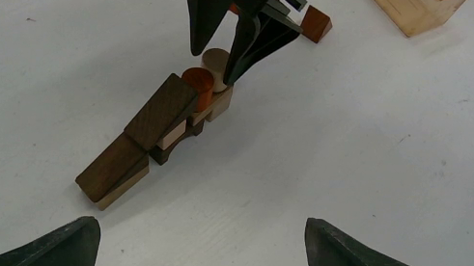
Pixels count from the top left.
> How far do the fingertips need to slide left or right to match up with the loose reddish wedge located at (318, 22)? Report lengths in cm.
Right by 12.8 cm.
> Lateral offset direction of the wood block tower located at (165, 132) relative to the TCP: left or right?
Left.
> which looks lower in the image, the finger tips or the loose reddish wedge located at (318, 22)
The finger tips.
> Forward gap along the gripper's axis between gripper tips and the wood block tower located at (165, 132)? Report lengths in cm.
15.0 cm.
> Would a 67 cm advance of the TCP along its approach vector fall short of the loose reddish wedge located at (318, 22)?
No.
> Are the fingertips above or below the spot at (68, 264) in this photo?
Above.
